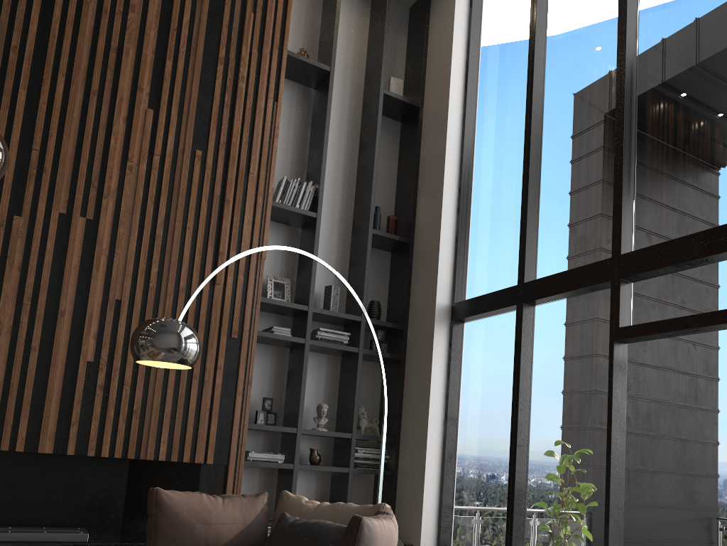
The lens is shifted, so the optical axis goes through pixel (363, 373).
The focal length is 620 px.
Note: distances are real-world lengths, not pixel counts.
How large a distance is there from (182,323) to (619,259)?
2.69 m

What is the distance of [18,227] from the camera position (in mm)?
4061

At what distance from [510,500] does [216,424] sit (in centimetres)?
221

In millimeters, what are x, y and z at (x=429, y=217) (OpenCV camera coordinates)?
(598, -1414, 5598)

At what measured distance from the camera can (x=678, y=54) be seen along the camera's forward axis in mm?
3833

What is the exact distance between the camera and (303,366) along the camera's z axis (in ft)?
16.9

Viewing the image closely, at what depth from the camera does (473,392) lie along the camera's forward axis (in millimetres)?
5147

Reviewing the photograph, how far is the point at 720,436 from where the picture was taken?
784 inches

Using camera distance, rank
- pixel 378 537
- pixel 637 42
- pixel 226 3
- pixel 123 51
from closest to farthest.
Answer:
pixel 378 537
pixel 637 42
pixel 123 51
pixel 226 3

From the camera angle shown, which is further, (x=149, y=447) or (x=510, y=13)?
(x=510, y=13)

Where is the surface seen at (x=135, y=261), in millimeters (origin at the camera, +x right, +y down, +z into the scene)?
(-1620, -804, 4426)

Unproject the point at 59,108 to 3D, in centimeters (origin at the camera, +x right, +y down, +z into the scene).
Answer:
(-207, -181, 423)

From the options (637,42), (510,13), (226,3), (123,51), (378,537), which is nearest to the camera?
(378,537)

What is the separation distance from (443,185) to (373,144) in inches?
30.9

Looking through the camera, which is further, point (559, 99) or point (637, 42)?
point (559, 99)

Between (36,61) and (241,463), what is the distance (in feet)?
10.2

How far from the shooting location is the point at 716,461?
802 centimetres

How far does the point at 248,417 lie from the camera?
15.5ft

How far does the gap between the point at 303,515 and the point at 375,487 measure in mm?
2112

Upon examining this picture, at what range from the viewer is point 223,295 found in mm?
4712

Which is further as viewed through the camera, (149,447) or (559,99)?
(559,99)

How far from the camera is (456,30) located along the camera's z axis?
18.6 feet

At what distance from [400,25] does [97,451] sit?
5.08 meters
